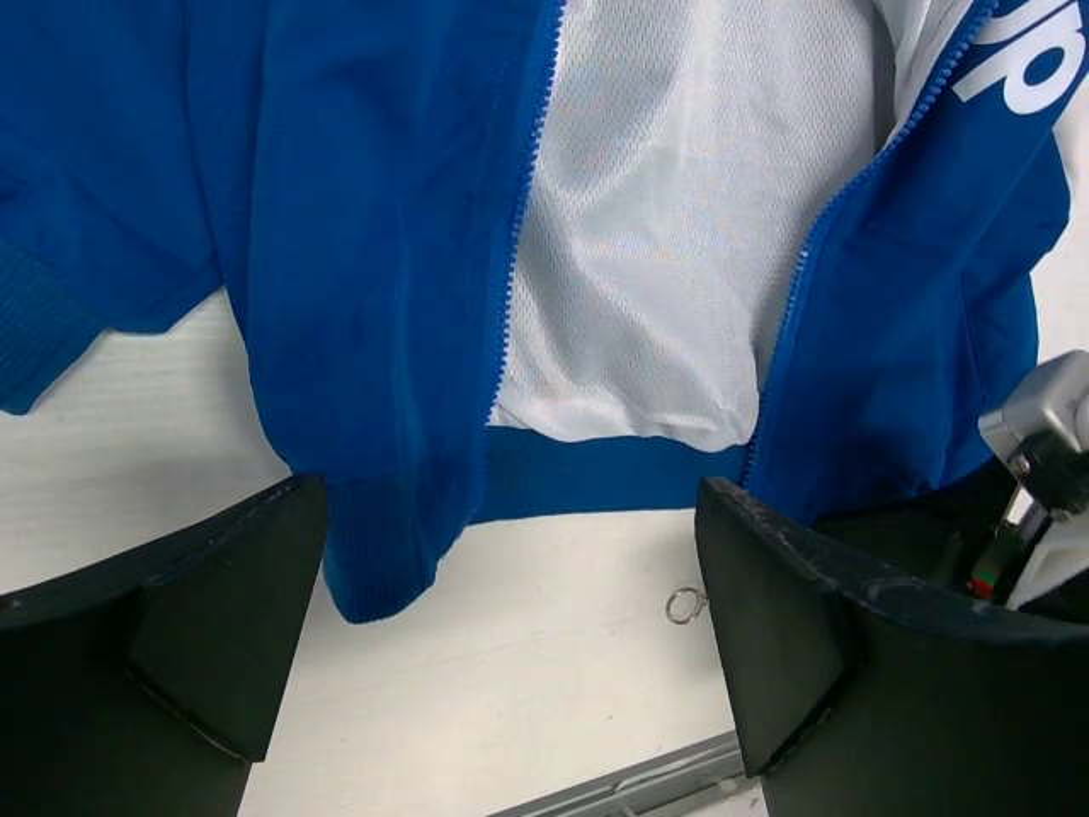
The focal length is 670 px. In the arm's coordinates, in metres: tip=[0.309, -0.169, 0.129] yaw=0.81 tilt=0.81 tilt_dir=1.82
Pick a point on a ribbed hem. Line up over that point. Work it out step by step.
Ribbed hem: at (46, 327)
Going straight down, the gripper lands at: (409, 425)
Gap right in the picture: about -0.093 m
Gap up in the picture: about 0.033 m
Picture right, in the arm's axes = (cos(yaw), sin(yaw)) = (cos(0.81), sin(0.81)) = (0.689, 0.724)
Picture up, in the arm's axes = (-sin(yaw), cos(yaw)) = (-0.724, 0.689)
Move = gap right * picture right + gap up * picture up = -0.093 * (0.689, 0.724) + 0.033 * (-0.724, 0.689) = (-0.088, -0.045) m
Goal = tip + move = (0.309, -0.169) + (-0.088, -0.045) = (0.221, -0.214) m
Distance to move = sqrt((-0.088)^2 + (-0.045)^2) = 0.099 m
Already lined up (within 0.02 m)? 0.099 >= 0.02, so no
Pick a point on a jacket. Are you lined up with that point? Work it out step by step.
Jacket: at (516, 305)
Going straight down, the gripper lands at: (409, 425)
Gap right in the picture: about 0.054 m
Gap up in the picture: about 0.033 m
Picture right, in the arm's axes = (cos(yaw), sin(yaw)) = (cos(0.81), sin(0.81)) = (0.689, 0.724)
Picture up, in the arm's axes = (-sin(yaw), cos(yaw)) = (-0.724, 0.689)
Move = gap right * picture right + gap up * picture up = 0.054 * (0.689, 0.724) + 0.033 * (-0.724, 0.689) = (0.013, 0.062) m
Goal = tip + move = (0.309, -0.169) + (0.013, 0.062) = (0.322, -0.107) m
Distance to move = sqrt(0.013^2 + 0.062^2) = 0.063 m
Lined up (within 0.02 m)? 0.063 >= 0.02, so no
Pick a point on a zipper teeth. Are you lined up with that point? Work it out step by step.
Zipper teeth: at (807, 251)
Going straight down, the gripper lands at: (409, 425)
Gap right in the picture: about 0.189 m
Gap up in the picture: about 0.054 m
Picture right, in the arm's axes = (cos(yaw), sin(yaw)) = (cos(0.81), sin(0.81)) = (0.689, 0.724)
Picture up, in the arm's axes = (-sin(yaw), cos(yaw)) = (-0.724, 0.689)
Move = gap right * picture right + gap up * picture up = 0.189 * (0.689, 0.724) + 0.054 * (-0.724, 0.689) = (0.091, 0.174) m
Goal = tip + move = (0.309, -0.169) + (0.091, 0.174) = (0.400, 0.005) m
Distance to move = sqrt(0.091^2 + 0.174^2) = 0.196 m
Lined up (within 0.02 m)? 0.196 >= 0.02, so no
